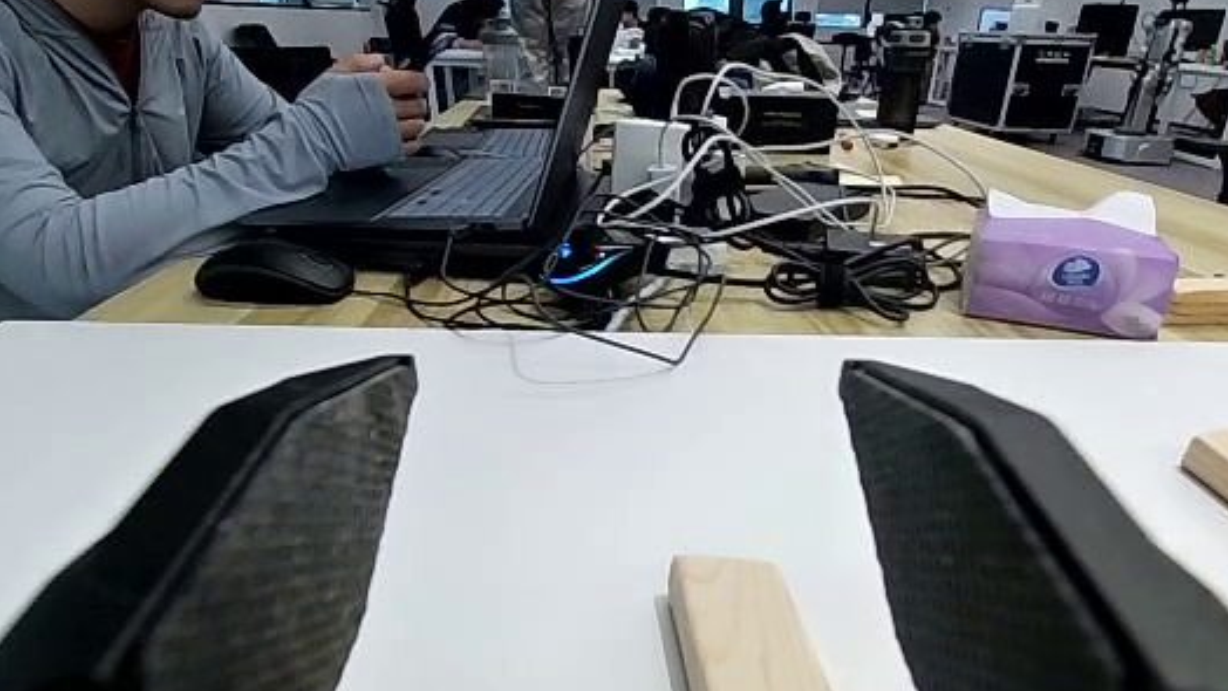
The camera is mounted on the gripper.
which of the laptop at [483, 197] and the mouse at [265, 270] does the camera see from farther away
the laptop
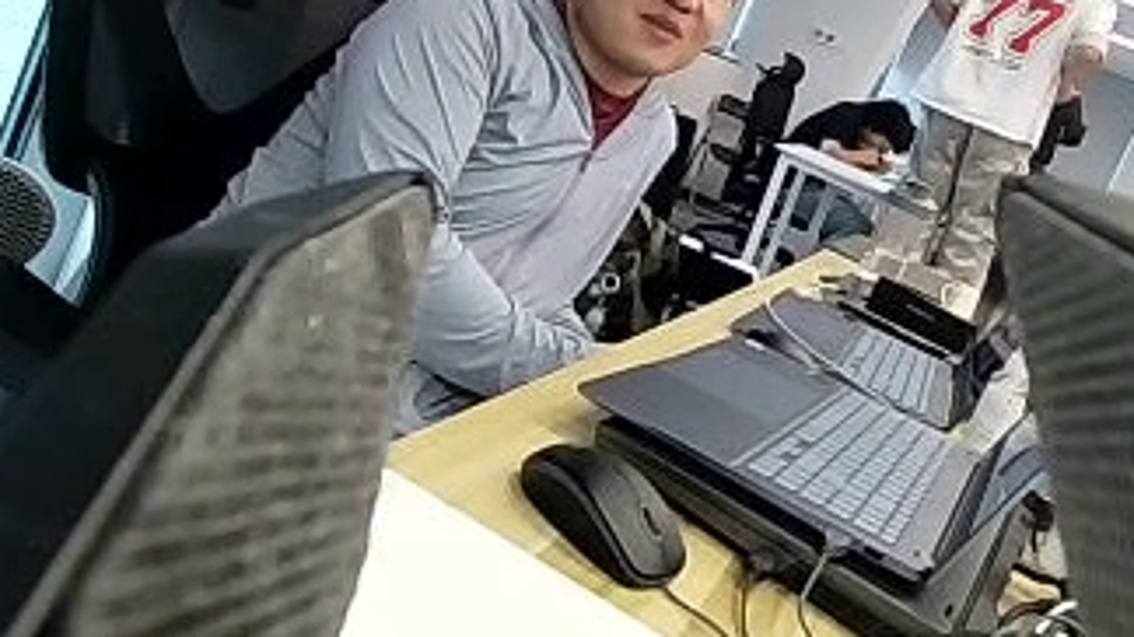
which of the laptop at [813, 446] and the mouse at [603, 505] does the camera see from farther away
the laptop
